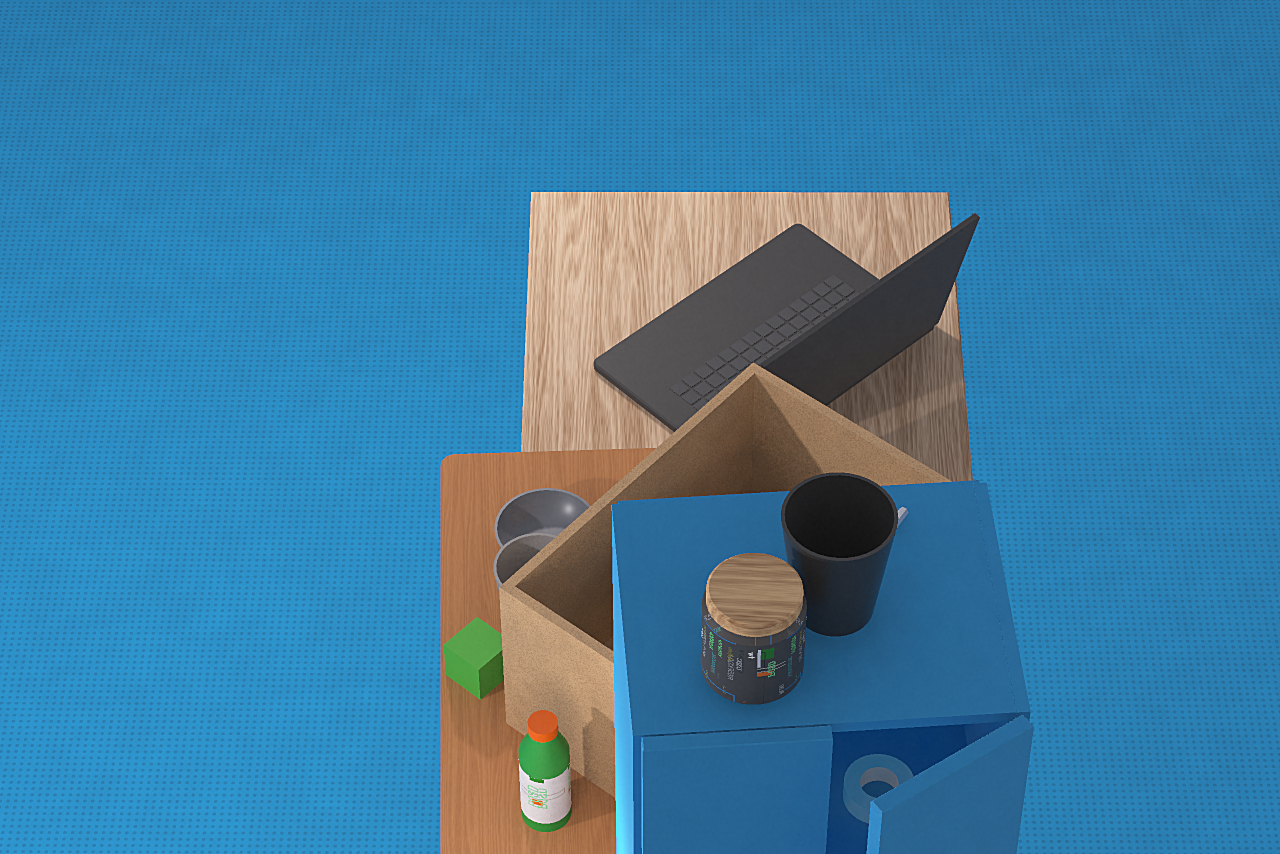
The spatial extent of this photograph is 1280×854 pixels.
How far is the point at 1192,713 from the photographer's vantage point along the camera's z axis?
4.589m

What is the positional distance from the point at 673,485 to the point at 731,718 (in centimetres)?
93.7

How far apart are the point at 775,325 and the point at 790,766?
1327 millimetres

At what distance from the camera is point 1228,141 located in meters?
5.367

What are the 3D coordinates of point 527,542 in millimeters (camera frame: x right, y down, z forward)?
(-118, 121, 3509)

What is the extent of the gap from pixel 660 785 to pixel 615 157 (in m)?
2.865

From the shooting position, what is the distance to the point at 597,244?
3.946m

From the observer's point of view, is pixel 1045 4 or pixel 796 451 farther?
pixel 1045 4

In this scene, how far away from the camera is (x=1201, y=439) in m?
4.932

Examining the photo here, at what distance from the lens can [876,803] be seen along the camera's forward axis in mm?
2503

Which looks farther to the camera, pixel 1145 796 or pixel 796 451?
pixel 1145 796

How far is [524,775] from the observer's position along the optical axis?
3319 millimetres

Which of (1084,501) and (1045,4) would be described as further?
(1045,4)

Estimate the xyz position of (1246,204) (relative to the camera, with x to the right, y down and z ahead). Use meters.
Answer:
(0.955, -0.350, 5.269)

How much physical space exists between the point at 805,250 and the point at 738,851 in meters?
1.393

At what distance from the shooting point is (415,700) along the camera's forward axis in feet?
15.119

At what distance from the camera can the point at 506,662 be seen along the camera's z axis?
11.117 feet
